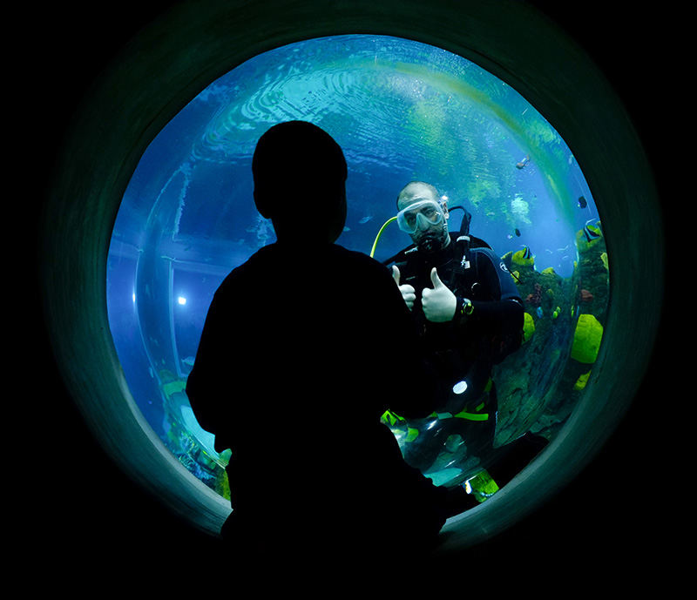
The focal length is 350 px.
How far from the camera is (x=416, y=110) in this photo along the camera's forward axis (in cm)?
392

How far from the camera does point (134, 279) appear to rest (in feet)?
9.65

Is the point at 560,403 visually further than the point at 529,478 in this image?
Yes

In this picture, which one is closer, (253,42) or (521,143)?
(253,42)

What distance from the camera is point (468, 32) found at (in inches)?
49.8

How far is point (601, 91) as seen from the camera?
0.89m

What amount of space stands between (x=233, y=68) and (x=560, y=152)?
2.92 metres

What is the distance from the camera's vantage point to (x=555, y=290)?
12.0 ft

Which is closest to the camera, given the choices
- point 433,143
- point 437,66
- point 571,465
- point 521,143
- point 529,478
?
point 571,465

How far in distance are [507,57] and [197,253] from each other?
11.0 ft

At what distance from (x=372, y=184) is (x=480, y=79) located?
6.97 ft

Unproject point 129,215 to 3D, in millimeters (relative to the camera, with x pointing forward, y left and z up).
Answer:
(2639, 1643, 634)

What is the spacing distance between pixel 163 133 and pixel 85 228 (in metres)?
1.92

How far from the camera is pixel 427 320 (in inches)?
104

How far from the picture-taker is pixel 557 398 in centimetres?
327

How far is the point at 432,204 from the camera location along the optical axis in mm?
2787

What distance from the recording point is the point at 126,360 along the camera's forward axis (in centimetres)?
267

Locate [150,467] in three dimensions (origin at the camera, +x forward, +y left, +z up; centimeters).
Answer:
(117, 66, -56)

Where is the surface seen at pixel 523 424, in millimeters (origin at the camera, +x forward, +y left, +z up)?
(3184, -1581, -1127)

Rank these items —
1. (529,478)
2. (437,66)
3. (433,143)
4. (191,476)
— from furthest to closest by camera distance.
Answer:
(433,143)
(437,66)
(191,476)
(529,478)

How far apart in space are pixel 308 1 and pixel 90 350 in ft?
4.57

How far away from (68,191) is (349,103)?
3349mm

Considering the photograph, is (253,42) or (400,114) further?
(400,114)
